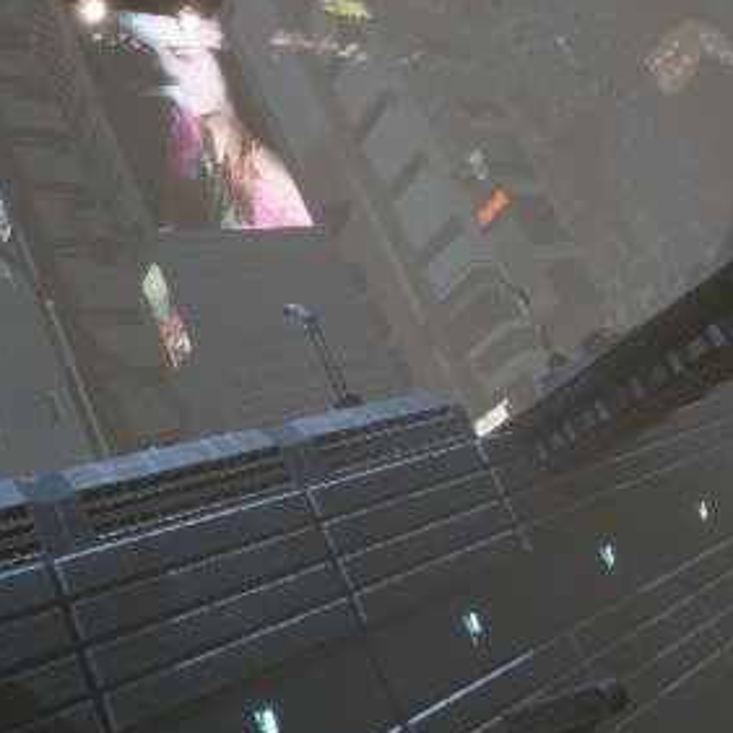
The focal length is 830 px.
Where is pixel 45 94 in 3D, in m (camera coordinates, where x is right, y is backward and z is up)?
(-14.87, -42.17, 12.64)

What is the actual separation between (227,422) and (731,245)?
29.1m

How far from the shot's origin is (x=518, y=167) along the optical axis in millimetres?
64713

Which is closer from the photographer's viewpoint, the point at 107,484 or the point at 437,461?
the point at 107,484

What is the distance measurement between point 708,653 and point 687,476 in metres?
6.40

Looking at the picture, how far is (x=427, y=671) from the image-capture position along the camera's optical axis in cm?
1970

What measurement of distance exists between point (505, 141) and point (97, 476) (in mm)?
53981

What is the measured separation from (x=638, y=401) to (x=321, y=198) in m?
55.2

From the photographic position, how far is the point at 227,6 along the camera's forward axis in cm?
5196

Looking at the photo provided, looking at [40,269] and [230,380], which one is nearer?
[230,380]

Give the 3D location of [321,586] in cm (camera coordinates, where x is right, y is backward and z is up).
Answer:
(-99, -1927, -516)

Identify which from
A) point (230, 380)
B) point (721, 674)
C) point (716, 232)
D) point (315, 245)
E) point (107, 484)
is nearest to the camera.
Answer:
point (107, 484)

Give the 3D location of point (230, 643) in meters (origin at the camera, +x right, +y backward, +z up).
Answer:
(-2.85, -17.80, -5.97)

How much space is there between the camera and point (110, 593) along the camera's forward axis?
55.7 ft

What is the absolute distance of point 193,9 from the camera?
913 inches

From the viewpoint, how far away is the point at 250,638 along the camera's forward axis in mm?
17870

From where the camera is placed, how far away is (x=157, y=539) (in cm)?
1800

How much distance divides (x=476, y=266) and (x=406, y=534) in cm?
4170

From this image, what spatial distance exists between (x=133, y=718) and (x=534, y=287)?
4888cm

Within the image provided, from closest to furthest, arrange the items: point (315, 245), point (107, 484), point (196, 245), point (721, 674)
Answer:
point (107, 484), point (721, 674), point (196, 245), point (315, 245)

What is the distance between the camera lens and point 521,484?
24.1 metres

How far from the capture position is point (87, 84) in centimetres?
3880

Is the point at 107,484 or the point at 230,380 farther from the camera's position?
the point at 230,380
